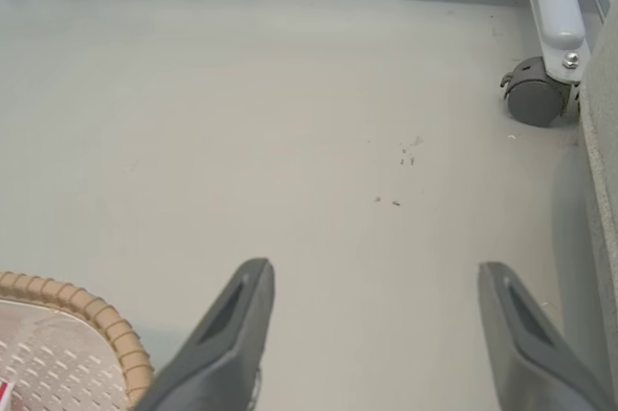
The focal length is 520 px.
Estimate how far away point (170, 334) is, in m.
0.366
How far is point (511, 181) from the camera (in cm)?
44.3
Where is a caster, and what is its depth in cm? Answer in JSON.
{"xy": [535, 91], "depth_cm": 45.8}
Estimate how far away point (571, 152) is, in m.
0.462
